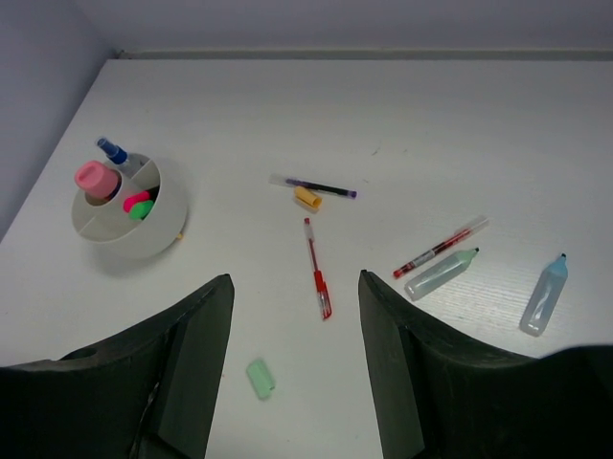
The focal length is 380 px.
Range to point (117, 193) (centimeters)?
The depth is 50.1 centimeters.
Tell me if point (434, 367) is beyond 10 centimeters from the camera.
nope
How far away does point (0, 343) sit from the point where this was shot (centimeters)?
I'd estimate 59.0 centimeters.
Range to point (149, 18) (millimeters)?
Roughly 756 millimeters from the viewpoint.
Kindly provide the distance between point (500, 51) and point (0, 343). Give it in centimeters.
Straight line: 92.6 centimeters.
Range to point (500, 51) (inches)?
23.9 inches, roughly.
